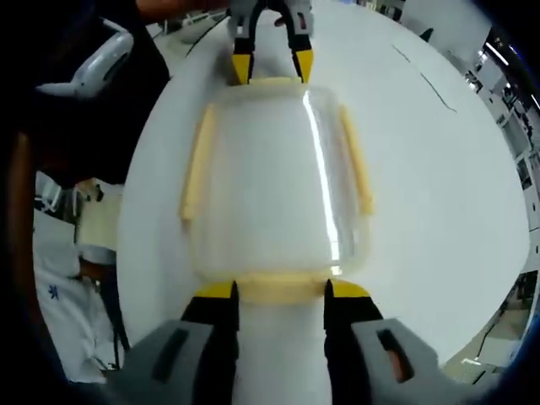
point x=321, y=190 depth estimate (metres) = 0.152
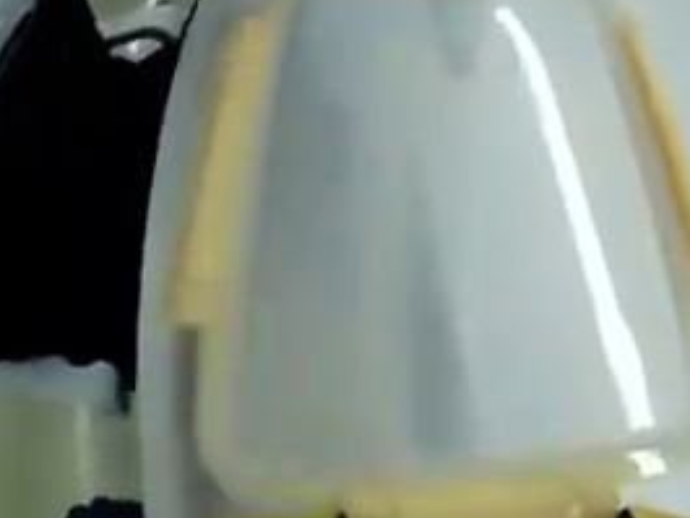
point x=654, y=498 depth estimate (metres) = 0.260
